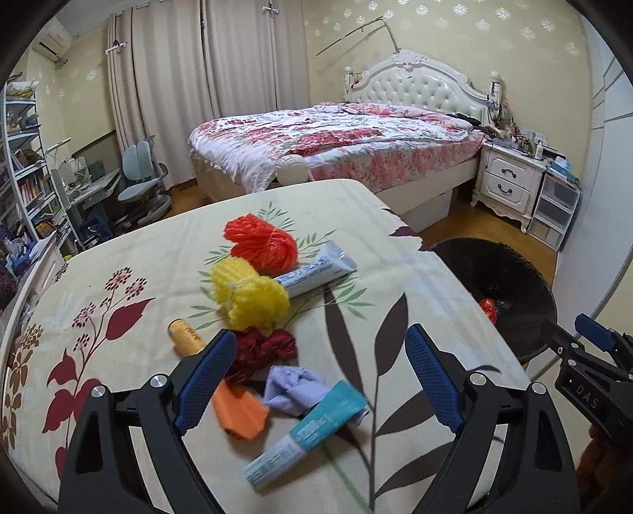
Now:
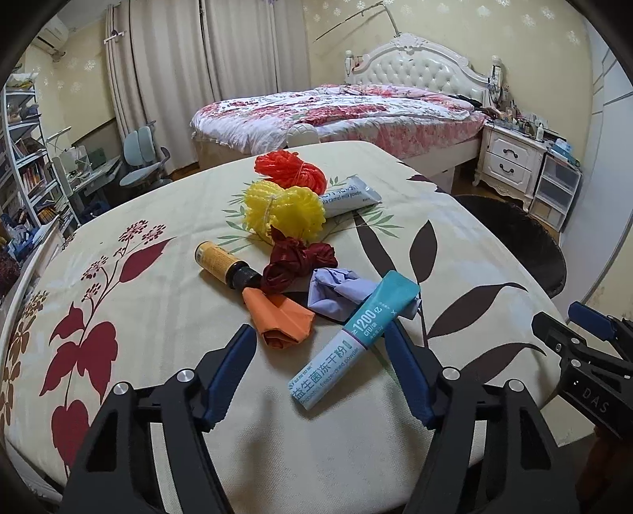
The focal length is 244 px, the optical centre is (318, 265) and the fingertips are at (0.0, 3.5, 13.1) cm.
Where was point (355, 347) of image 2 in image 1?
[298, 451]
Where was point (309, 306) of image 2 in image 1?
[265, 402]
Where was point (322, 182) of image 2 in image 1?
[293, 251]
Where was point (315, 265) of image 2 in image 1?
[275, 358]
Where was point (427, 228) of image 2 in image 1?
[400, 304]
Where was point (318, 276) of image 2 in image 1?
[273, 374]
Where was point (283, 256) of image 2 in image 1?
[241, 356]
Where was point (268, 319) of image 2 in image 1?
[225, 417]
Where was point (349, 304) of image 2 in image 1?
[300, 406]
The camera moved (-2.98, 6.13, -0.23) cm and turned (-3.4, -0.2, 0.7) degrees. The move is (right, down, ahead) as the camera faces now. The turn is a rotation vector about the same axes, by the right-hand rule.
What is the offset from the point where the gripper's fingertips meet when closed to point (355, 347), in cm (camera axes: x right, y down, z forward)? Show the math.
Match in image 1: (298, 451)
Lens distortion: too large to triangulate
Depth: about 12.2 cm
Right of the camera: about 2.0 cm
Down from the camera: about 4.3 cm
Offset = (right, down, depth) - fingertips = (2.0, 4.3, 12.2) - (0.0, 3.5, 13.1) = (2.0, 0.8, -0.9) cm
Between the fingers? yes
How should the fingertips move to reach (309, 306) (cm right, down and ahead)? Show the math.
Match in image 1: (265, 402)
Lens distortion: too large to triangulate
Depth: about 15.6 cm
Right of the camera = (x - centre x) * depth / focal length = (309 - 318) * 15.6 / 244 = -0.6 cm
Down from the camera = (y - centre y) * depth / focal length = (306 - 265) * 15.6 / 244 = 2.6 cm
Offset = (right, down, depth) - fingertips = (-0.6, 2.6, 15.6) - (0.0, 3.5, 13.1) = (-0.6, -0.9, 2.5) cm
Between the fingers? no
